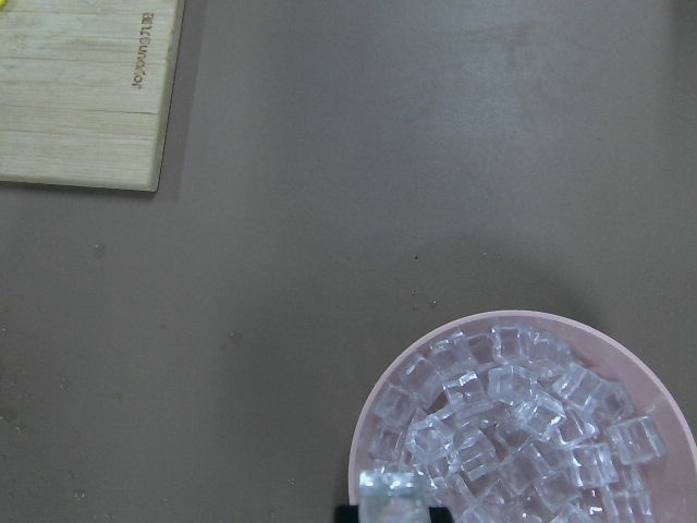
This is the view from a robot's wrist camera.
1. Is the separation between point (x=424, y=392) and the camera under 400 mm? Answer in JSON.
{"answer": true}
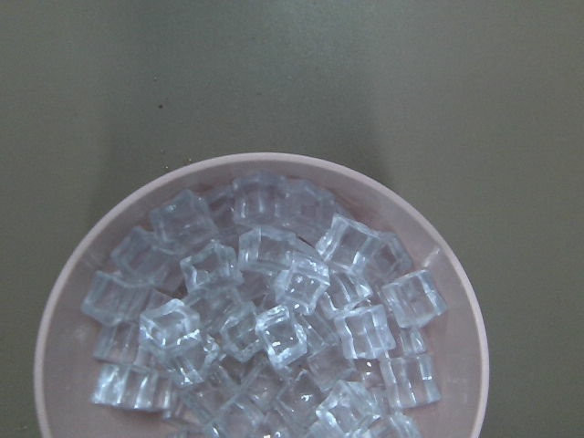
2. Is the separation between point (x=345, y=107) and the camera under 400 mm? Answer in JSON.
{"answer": true}
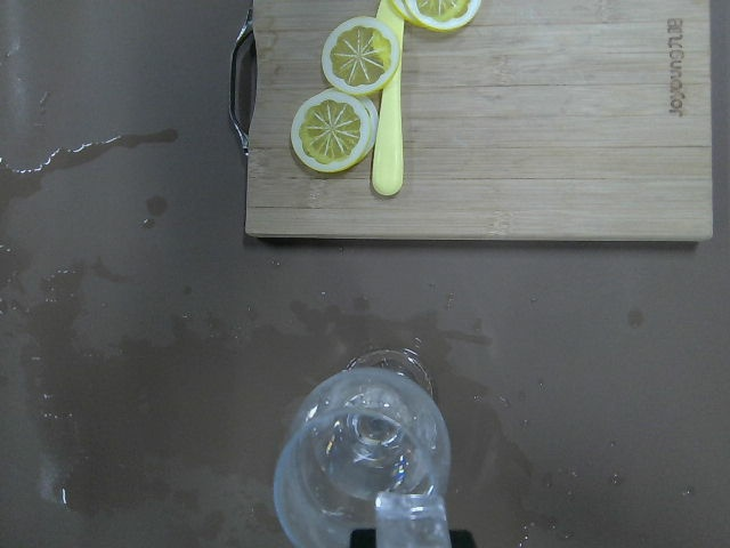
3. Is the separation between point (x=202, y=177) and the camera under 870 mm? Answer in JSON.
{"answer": true}
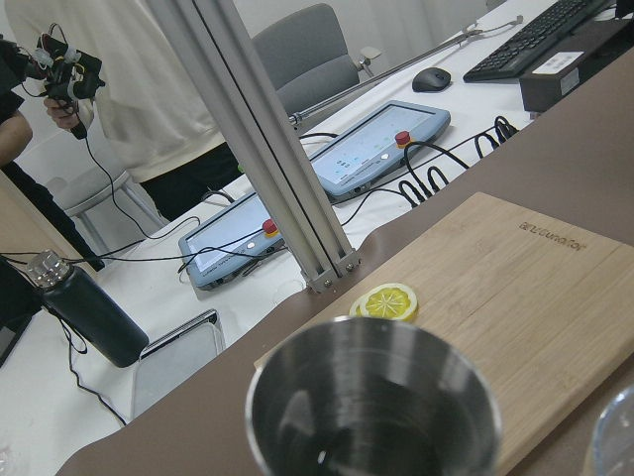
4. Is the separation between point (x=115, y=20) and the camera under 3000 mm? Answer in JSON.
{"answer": true}
